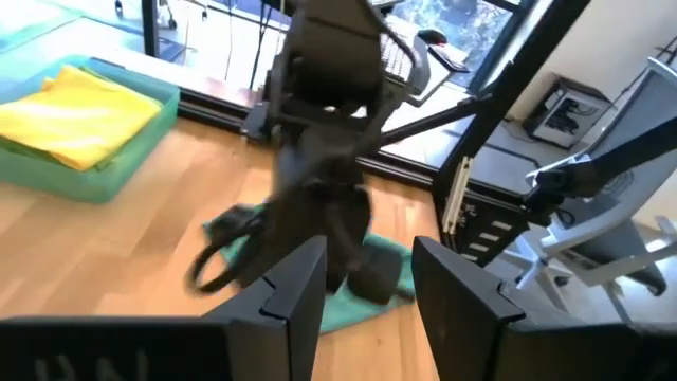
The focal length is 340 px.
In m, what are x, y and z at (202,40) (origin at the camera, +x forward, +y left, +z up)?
(2.480, 1.015, 1.120)

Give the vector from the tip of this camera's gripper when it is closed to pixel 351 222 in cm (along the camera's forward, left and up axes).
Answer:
(10.3, 0.4, 0.1)

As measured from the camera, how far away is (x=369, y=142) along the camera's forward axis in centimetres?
22.3

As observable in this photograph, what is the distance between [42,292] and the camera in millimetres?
380

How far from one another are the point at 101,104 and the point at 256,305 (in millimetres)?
570

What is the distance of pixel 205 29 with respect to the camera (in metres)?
2.623

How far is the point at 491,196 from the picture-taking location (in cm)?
76.6

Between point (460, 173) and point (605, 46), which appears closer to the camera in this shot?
point (460, 173)

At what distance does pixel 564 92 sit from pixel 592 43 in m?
0.436

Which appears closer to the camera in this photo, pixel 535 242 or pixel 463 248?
pixel 463 248

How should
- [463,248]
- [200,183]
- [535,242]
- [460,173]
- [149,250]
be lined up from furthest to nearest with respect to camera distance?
[535,242]
[463,248]
[460,173]
[200,183]
[149,250]

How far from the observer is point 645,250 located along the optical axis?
1212mm

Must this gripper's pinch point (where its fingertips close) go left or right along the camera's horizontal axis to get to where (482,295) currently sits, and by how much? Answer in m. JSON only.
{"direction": "right", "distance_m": 0.018}

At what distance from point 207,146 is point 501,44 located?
134.55 inches

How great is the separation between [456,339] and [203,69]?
8.204 ft

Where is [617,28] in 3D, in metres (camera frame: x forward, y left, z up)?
(2.834, -2.305, 1.390)

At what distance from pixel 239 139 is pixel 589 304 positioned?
2.022m

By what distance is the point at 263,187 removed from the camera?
23.52 inches

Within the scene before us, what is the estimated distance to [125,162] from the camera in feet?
1.592

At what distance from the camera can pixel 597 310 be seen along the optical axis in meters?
1.791

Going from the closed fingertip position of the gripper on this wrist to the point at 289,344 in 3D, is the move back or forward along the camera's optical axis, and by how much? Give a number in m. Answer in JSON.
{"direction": "back", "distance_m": 0.049}

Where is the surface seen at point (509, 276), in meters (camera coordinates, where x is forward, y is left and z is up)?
(1.727, -0.850, -0.418)

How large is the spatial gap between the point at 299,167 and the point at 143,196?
40.9 cm

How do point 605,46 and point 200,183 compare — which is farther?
point 605,46

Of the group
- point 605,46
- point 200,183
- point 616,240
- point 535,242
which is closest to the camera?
point 200,183

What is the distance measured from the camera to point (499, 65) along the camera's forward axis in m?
3.306

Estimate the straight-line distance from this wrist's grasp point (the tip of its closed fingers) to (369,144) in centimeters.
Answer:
12.3
